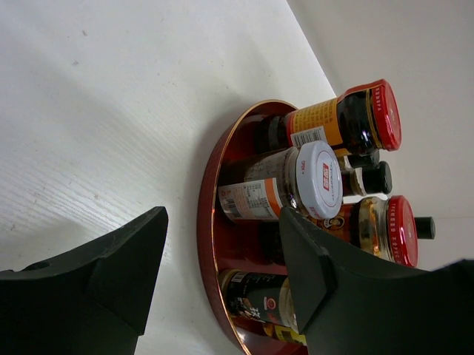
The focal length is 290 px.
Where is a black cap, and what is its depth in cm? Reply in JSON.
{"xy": [425, 223], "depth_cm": 29.4}
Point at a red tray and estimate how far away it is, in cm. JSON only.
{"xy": [227, 245], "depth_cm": 26.6}
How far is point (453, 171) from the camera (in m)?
0.69
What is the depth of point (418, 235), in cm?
30.0
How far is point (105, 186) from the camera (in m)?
0.19
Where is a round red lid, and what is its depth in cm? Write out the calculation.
Position in the image: (386, 110)
Edge pixels: (380, 80), (392, 150)
Size in the image = √((392 - 380)² + (150 - 80)²) = 71 px
Real size ≈ 6.2 cm
Depth = focal length × real size / size in the image = 290 × 6.2 / 71 = 25.3 cm
